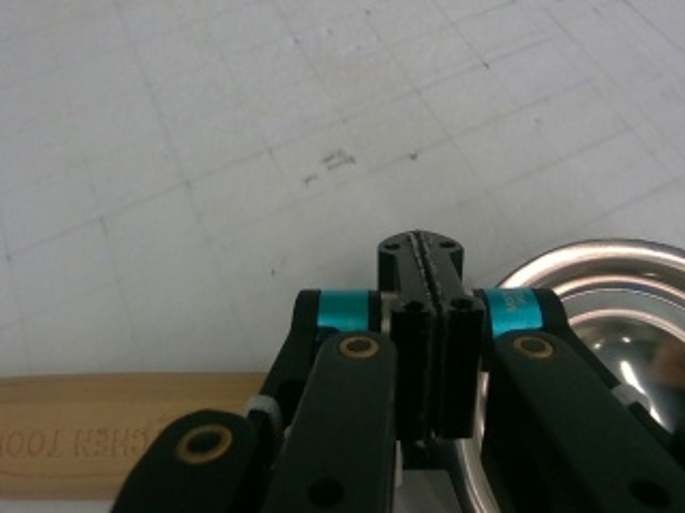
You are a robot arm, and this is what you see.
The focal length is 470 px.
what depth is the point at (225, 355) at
10.9 centimetres
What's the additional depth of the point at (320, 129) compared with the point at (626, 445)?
8.5 centimetres
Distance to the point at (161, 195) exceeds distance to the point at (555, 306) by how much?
5.1 centimetres
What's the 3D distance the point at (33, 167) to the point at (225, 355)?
8.2 centimetres
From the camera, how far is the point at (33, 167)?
13.6 centimetres
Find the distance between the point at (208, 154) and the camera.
13.3 centimetres
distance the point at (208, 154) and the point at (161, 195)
1.7 centimetres
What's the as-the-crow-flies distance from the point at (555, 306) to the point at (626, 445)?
3.1 centimetres
